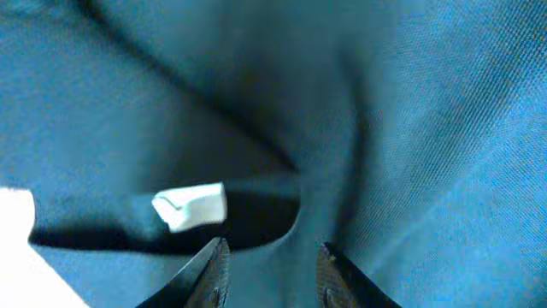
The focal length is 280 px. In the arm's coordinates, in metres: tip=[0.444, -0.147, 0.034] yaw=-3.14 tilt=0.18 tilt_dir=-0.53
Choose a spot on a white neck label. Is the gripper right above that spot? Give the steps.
White neck label: at (190, 206)
Where the gripper would land: (284, 201)
Offset right in the picture ≈ -0.044 m
Offset up in the picture ≈ -0.004 m
Picture right, in the arm's axes = (cos(yaw), sin(yaw)) = (cos(-3.14), sin(-3.14)) = (-1.000, -0.002)
Picture up, in the arm's axes = (-sin(yaw), cos(yaw)) = (0.002, -1.000)
Move = offset right × picture right + offset up × picture up = -0.044 × (-1.000, -0.002) + (-0.004) × (0.002, -1.000) = (0.044, 0.004) m
Target = tip + move = (0.444, -0.147) + (0.044, 0.004) = (0.488, -0.143) m
Distance to move = √(0.044² + 0.004²) = 0.044 m
Lined up (within 0.02 m)? 0.044 ≥ 0.02, so no
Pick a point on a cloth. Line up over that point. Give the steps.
Cloth: at (402, 128)
Where the gripper would land: (284, 201)
Offset right in the picture ≈ 0.044 m
Offset up in the picture ≈ 0.038 m
Picture right, in the arm's axes = (cos(yaw), sin(yaw)) = (cos(-3.14), sin(-3.14)) = (-1.000, -0.002)
Picture up, in the arm's axes = (-sin(yaw), cos(yaw)) = (0.002, -1.000)
Move = offset right × picture right + offset up × picture up = 0.044 × (-1.000, -0.002) + 0.038 × (0.002, -1.000) = (-0.044, -0.038) m
Target = tip + move = (0.444, -0.147) + (-0.044, -0.038) = (0.400, -0.185) m
Distance to move = √((-0.044)² + (-0.038)²) = 0.058 m
Lined up already (within 0.02 m)? 0.058 ≥ 0.02, so no
